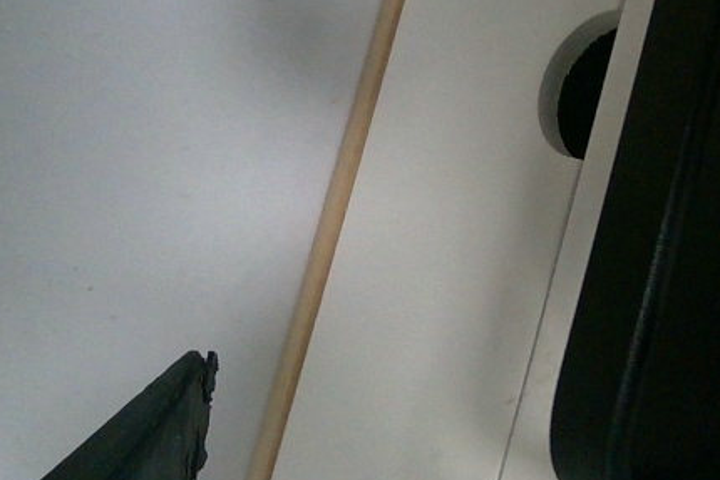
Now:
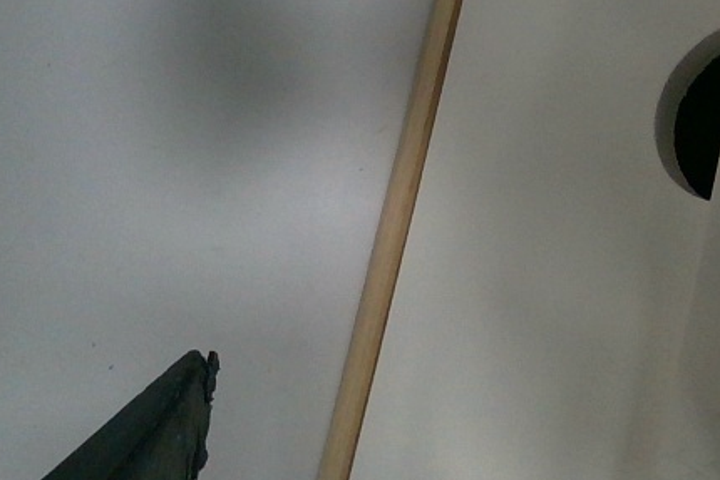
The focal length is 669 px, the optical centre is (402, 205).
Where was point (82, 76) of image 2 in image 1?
[71, 45]
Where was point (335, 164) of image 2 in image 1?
[291, 131]
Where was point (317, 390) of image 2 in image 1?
[269, 327]
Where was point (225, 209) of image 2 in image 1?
[192, 165]
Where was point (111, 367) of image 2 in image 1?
[90, 294]
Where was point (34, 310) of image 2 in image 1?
[25, 241]
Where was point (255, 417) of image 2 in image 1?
[214, 346]
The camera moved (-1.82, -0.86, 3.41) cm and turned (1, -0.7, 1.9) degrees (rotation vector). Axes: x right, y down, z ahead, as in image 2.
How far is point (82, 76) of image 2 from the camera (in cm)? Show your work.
In image 1: (71, 45)
Lens distortion: small
Without the rotation = (71, 45) rotated by (-1, 0.7, -1.9) degrees = (77, 69)
Disparity in y = 69 − 76 = -7 px, too small to triangulate
Estimated depth ≈ 17.7 cm
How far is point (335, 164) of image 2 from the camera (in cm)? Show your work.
In image 1: (291, 131)
Lens distortion: small
Without the rotation = (291, 131) rotated by (-1, 0.7, -1.9) degrees = (297, 146)
Disparity in x = 297 − 335 = -38 px
Pixels from centre = 297 − 402 = -105 px
Depth = (focal length × move right − pixels from centre × move ahead) / disparity = (669 × (-1.82) − (-105) × 3.41) / (-38) = (-1217.58 − (-358.05)) / (-38) = -859.53 / (-38) = 22.6 cm
